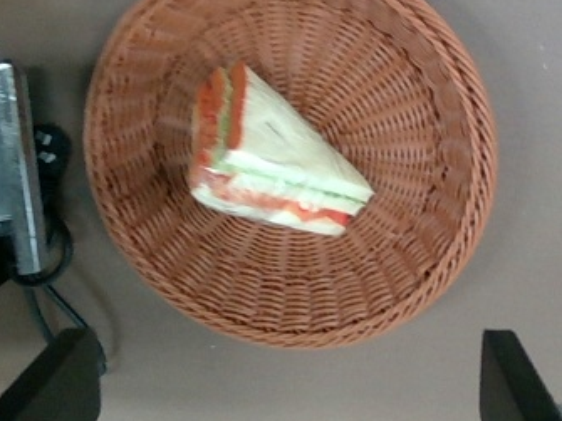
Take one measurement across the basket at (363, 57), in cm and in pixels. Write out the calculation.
Real size ≈ 29.5 cm
Opposite edges: (86, 146), (495, 146)
Apparent size = 495 - 86 = 409 px
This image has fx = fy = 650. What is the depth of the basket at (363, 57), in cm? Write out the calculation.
Depth = focal length × real size / apparent size = 650 × 29.5 / 409 = 46.9 cm
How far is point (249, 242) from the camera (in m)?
0.525
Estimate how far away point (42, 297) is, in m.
0.568
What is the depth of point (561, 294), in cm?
53.0
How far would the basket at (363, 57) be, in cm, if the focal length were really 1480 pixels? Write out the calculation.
Depth = focal length × real size / apparent size = 1480 × 29.5 / 409 = 106.7 cm
